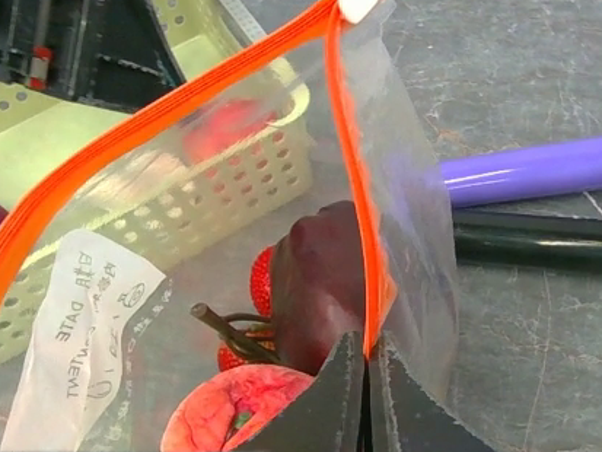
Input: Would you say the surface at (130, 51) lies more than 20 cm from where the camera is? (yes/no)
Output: Yes.
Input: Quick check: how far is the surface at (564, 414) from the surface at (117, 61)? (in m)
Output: Around 0.301 m.
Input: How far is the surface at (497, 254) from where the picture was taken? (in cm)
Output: Around 36.7 cm.
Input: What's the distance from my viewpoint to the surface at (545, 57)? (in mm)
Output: Around 467 mm.
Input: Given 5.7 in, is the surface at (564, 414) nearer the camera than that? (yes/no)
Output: No.
